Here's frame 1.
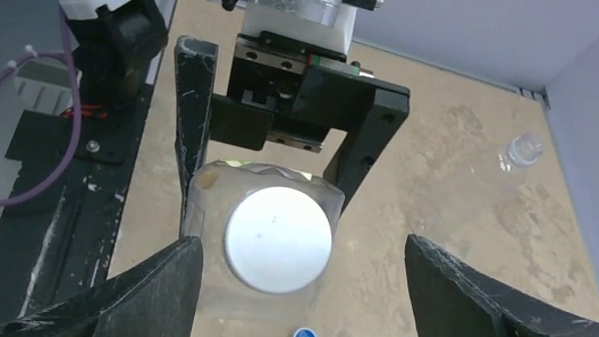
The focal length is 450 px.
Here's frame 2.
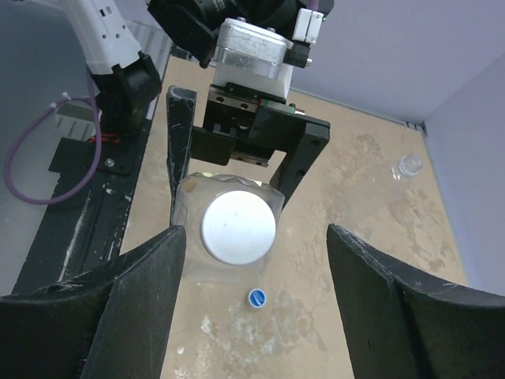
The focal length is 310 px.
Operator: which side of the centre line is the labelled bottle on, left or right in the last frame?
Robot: right
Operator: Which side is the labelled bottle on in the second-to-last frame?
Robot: right
